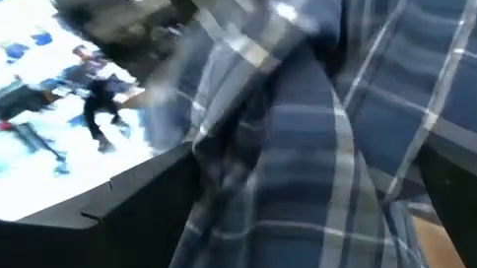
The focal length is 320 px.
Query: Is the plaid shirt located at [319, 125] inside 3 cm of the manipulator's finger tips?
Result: yes
